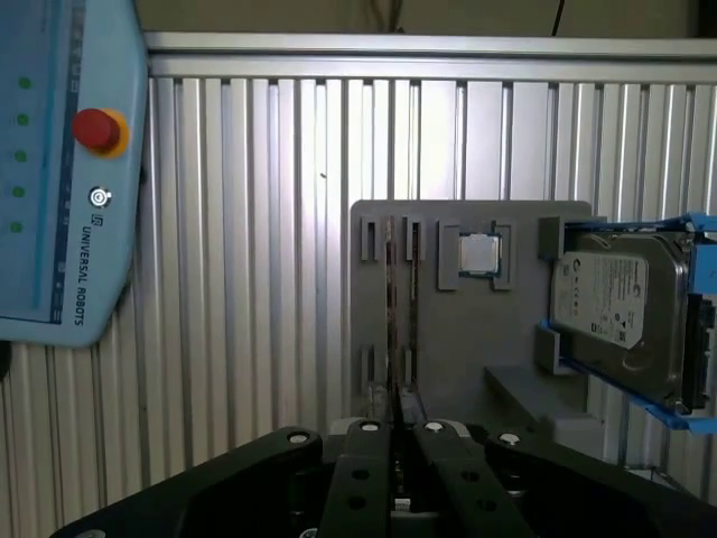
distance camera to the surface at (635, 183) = 38 centimeters
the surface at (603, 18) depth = 38 centimeters
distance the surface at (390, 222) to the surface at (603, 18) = 25 centimeters
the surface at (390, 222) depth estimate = 37 centimeters
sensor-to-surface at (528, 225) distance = 37 centimeters
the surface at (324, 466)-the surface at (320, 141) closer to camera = The surface at (324, 466)
